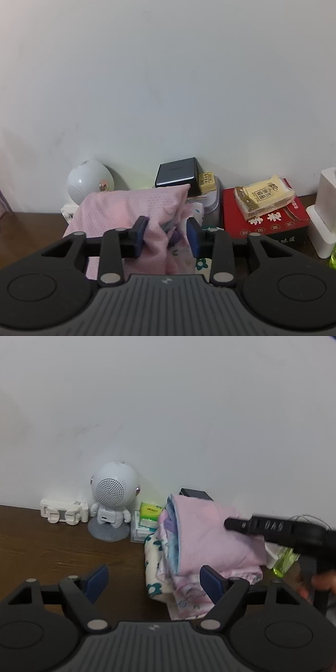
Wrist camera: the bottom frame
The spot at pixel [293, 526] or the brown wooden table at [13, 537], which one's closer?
The nearer one is the spot at pixel [293, 526].

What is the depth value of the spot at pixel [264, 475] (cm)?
Roughly 41.6 cm from the viewpoint.

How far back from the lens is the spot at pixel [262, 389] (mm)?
Around 323 mm.

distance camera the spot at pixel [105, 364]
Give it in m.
About 0.267 m from the camera.

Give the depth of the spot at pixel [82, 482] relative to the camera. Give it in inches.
It's about 14.1 in away.

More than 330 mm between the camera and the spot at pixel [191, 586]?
nope

